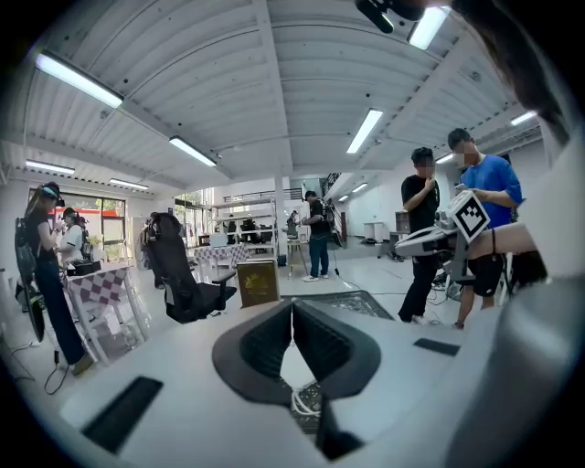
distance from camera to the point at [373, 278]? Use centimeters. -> 238.1 cm
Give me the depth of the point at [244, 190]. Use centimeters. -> 513.7 cm
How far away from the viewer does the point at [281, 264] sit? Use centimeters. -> 375.1 cm
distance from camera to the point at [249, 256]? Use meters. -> 2.898 m
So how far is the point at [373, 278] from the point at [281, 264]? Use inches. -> 91.5 in
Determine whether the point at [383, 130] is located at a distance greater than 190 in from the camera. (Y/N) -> N
